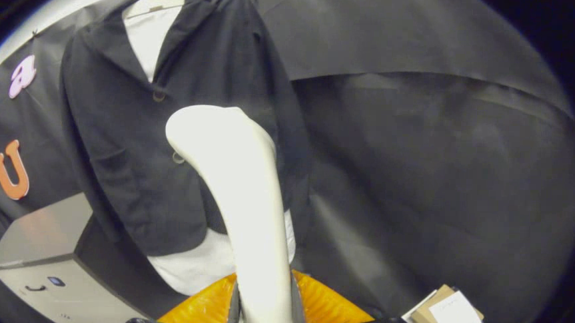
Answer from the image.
Depth estimate for the surface at 394,231, please.
Answer: 61.5 cm
Tell me whether the surface at 360,260 is closer to the camera than the surface at 100,189. True or false?
Answer: false
how far away is the dark jacket at 135,122 from the camera in this shot
Answer: 27.1 cm
Estimate the camera's range to the surface at 268,130.
Answer: 38.2 cm
I'm trying to figure out if the surface at 194,246 or the surface at 346,271 is closer to the camera. Which?
Answer: the surface at 194,246
How far is the surface at 438,108 from me, looking through this camera?
Answer: 36.4 cm
